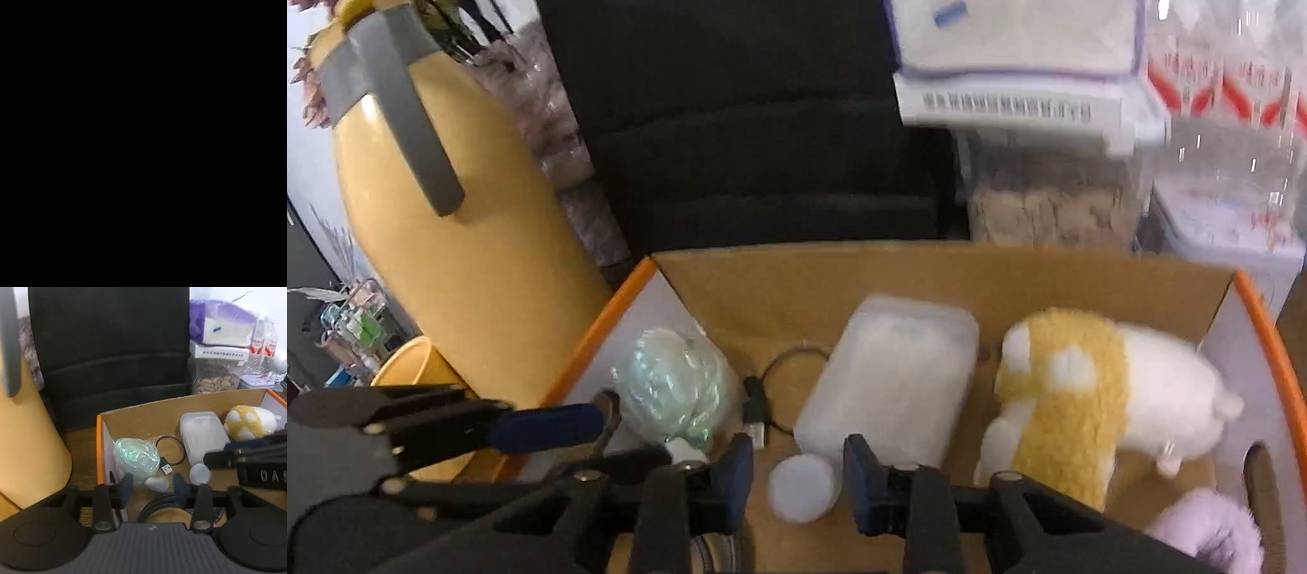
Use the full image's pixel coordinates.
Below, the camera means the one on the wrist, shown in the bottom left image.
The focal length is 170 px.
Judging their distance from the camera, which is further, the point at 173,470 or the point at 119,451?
the point at 173,470

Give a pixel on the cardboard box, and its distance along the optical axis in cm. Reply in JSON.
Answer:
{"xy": [145, 413], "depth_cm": 24.0}

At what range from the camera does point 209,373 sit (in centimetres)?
27.4

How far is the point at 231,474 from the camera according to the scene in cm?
21.0

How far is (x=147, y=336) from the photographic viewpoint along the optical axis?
0.229 metres

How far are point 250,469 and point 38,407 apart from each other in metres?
0.215

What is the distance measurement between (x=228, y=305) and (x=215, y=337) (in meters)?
0.056

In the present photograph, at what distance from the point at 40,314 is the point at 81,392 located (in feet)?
0.514

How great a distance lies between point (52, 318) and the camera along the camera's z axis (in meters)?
0.181

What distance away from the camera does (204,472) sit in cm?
20.0

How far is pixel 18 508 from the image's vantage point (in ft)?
0.562

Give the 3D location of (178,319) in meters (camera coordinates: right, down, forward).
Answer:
(0.050, -0.170, 0.212)

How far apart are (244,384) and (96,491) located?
0.350 metres

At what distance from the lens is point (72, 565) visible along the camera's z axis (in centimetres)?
3.5

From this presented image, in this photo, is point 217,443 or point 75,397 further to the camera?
point 75,397

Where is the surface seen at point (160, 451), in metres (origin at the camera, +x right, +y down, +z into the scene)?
(0.026, 0.032, 0.254)

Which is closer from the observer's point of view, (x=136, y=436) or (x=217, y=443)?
(x=217, y=443)

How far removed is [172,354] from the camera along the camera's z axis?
0.252 metres
